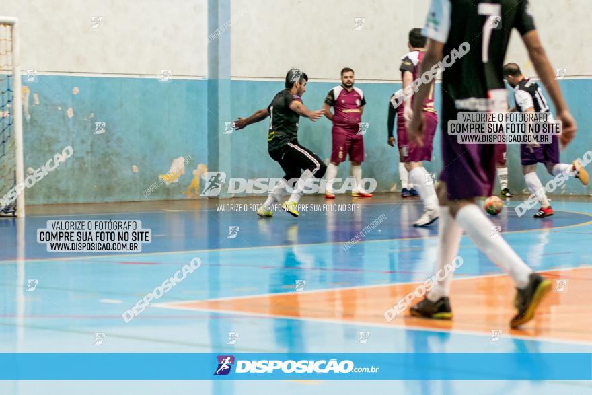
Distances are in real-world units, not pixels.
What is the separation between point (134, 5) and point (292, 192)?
5.98m

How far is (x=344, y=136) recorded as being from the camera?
2052cm

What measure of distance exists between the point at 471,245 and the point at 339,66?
1127 centimetres

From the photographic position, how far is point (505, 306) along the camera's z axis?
21.0 ft

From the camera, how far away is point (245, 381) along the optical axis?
4363 mm

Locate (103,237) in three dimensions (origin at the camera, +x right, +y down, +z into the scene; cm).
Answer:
(-213, 45, 1140)

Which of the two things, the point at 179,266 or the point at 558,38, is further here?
the point at 558,38

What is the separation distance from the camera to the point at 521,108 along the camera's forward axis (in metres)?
14.1

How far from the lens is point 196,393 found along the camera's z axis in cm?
414

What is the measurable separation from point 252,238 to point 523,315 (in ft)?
20.0

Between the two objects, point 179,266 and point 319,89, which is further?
point 319,89

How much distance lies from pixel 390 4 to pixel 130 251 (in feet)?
43.2

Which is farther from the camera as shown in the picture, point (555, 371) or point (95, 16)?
point (95, 16)

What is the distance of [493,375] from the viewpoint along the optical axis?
439 centimetres

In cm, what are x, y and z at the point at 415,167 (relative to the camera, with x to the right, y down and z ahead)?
(144, -36, 1238)

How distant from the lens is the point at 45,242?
35.8ft

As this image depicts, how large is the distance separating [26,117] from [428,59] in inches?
502

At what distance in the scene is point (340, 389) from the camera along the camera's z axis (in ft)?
13.8

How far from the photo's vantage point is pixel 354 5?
21359 millimetres

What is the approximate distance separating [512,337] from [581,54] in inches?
656

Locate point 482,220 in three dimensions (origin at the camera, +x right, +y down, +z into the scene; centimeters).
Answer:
(102, 13, 562)

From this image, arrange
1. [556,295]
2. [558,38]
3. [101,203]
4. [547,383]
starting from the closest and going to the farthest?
1. [547,383]
2. [556,295]
3. [101,203]
4. [558,38]

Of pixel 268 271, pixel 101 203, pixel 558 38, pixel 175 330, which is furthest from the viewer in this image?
pixel 558 38
